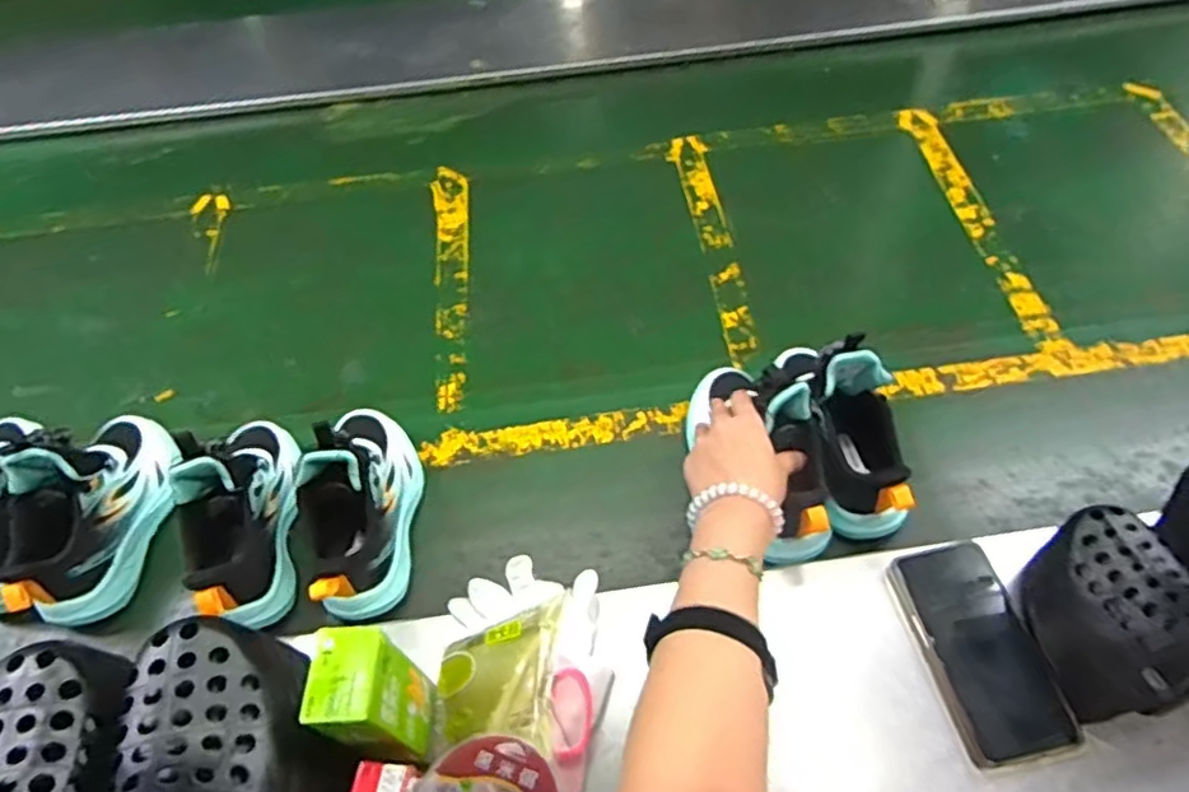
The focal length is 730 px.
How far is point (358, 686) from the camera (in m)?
0.45
